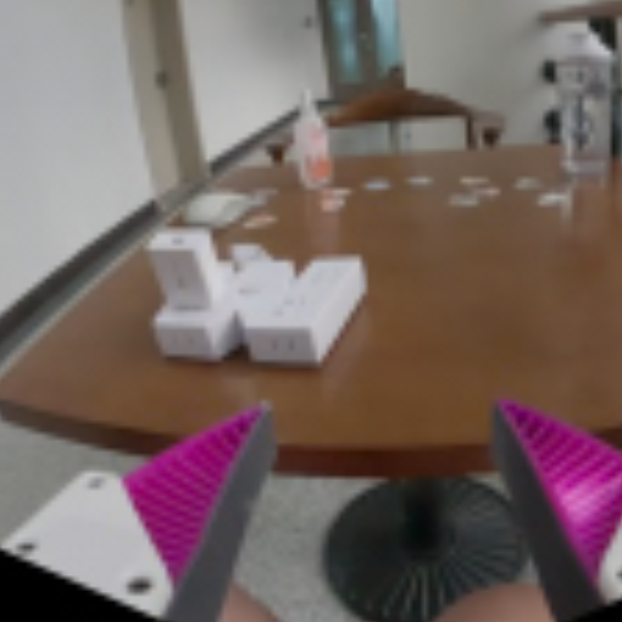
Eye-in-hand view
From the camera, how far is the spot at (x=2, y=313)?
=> approx. 77.2 in
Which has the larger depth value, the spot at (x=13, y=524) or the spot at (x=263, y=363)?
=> the spot at (x=13, y=524)
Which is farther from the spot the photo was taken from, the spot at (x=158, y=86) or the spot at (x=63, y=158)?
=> the spot at (x=158, y=86)
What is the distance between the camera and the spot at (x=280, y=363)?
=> approx. 13.6 in
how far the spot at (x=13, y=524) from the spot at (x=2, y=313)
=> approx. 49.3 in
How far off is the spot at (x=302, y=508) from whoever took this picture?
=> approx. 41.7 in
